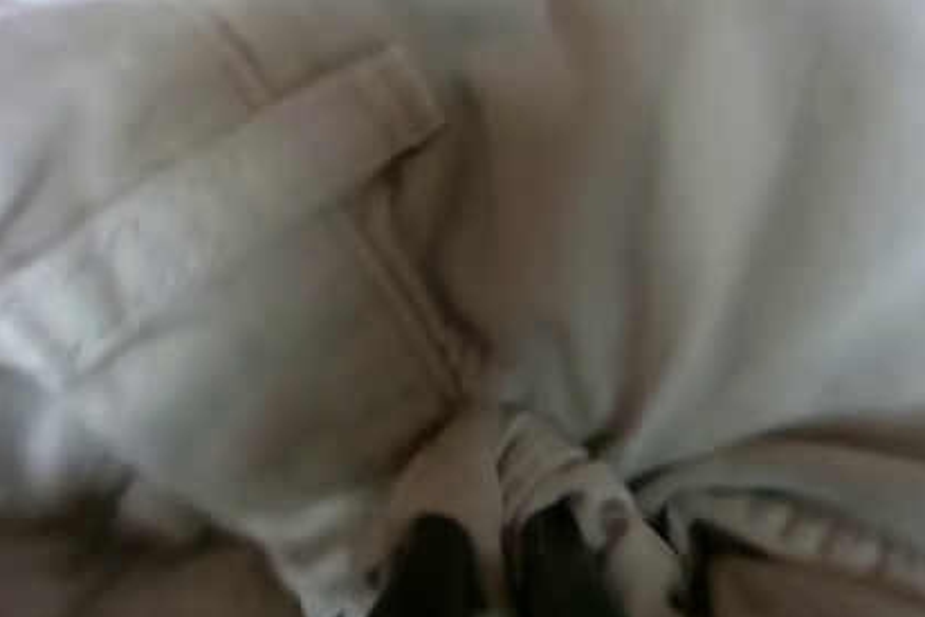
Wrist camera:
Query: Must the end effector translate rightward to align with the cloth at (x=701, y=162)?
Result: Yes
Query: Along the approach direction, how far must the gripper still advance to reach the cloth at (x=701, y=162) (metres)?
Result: The cloth at (x=701, y=162): 0.058 metres.
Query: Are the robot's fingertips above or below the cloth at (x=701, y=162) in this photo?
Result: The robot's fingertips appear below the cloth at (x=701, y=162) in the photo.
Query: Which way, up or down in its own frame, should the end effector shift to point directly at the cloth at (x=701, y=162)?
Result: The gripper should go up.
